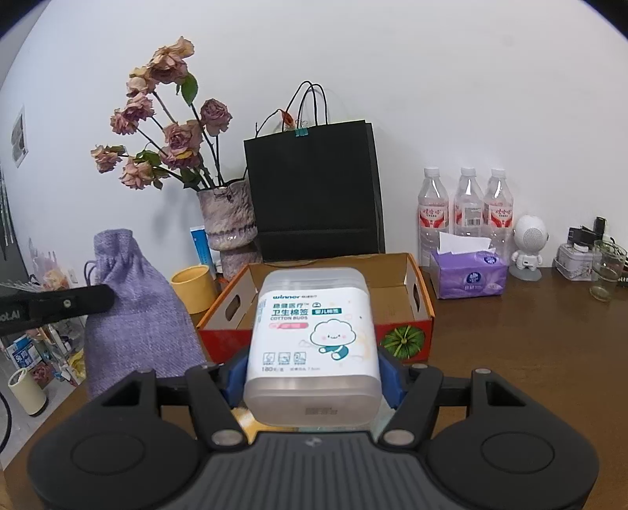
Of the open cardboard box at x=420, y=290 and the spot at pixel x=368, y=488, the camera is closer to the spot at pixel x=368, y=488.
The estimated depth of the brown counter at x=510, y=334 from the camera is 0.38 m.
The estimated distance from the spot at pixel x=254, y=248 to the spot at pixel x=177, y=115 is 0.46 m.
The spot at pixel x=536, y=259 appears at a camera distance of 0.51 m.
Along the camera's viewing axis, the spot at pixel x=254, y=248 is 0.70 m out.
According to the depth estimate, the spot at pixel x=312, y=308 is 0.14 m from the camera.
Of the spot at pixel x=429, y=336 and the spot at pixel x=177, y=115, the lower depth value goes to the spot at pixel x=429, y=336.
